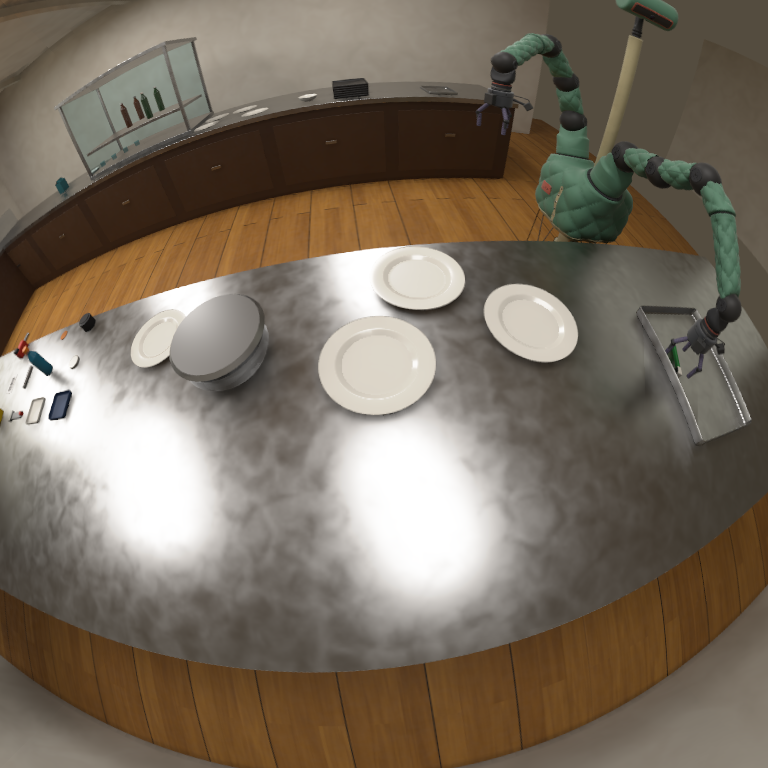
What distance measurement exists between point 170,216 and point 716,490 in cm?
437.3

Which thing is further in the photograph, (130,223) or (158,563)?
(130,223)

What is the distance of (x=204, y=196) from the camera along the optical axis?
2659mm

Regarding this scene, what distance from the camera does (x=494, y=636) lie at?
45.0 cm

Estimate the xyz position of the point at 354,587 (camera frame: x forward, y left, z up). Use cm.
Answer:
(51.2, 5.2, -36.1)

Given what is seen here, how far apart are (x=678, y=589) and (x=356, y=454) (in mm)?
2008

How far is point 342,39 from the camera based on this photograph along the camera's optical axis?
2612 mm

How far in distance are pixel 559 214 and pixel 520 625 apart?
135.4 centimetres

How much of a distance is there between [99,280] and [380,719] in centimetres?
432.3

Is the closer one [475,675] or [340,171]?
[475,675]

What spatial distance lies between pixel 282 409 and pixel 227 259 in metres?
2.31

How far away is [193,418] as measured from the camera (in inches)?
27.03

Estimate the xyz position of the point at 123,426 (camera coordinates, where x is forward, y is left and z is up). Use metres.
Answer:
(0.679, 0.683, -0.111)

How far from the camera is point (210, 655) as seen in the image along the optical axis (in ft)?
1.41

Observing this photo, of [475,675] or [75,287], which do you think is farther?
[75,287]

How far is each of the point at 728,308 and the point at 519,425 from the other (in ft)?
2.05

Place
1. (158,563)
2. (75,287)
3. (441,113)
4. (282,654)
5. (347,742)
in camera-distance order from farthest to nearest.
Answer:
1. (75,287)
2. (441,113)
3. (347,742)
4. (158,563)
5. (282,654)

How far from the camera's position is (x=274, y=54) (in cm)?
263.3

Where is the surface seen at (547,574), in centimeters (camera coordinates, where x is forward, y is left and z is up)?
(49.9, -30.7, -35.7)

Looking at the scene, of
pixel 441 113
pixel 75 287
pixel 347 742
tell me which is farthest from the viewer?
pixel 75 287

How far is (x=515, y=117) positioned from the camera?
3.78 meters

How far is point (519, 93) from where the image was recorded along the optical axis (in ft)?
11.13

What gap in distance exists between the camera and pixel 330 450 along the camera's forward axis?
0.64 meters
